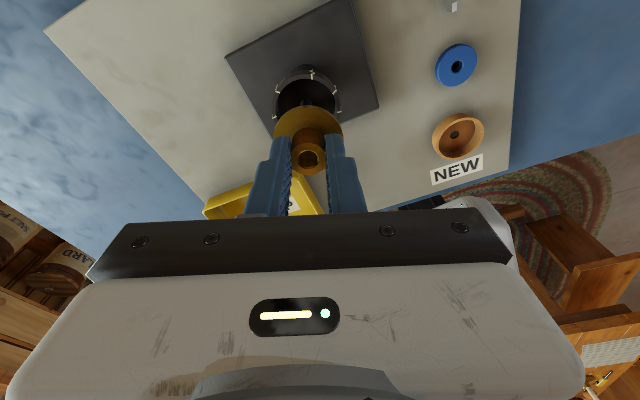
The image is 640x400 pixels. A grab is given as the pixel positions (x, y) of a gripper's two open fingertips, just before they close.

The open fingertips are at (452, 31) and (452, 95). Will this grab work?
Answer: Yes

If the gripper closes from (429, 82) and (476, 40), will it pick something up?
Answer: Yes

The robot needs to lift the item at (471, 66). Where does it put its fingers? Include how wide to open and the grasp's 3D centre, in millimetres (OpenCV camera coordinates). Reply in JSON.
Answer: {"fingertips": [[434, 93], [475, 32]], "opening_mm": 63, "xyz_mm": [142, -143, 270]}

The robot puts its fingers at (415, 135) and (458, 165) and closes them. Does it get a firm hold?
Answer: No

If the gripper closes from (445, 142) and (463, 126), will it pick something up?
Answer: No

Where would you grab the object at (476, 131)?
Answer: [[429, 156], [483, 110]]

